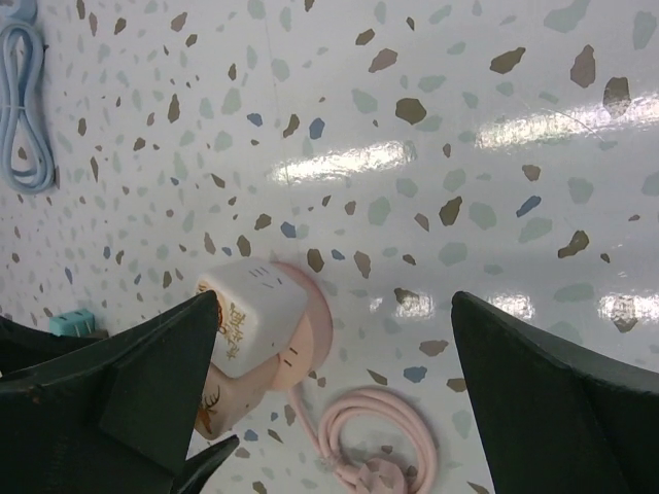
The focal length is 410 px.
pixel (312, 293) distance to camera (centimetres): 30.6
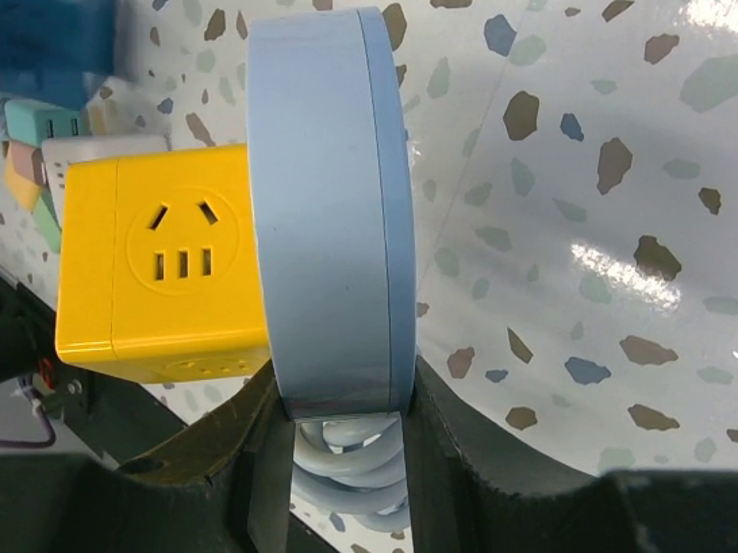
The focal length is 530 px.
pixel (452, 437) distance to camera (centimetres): 9.0
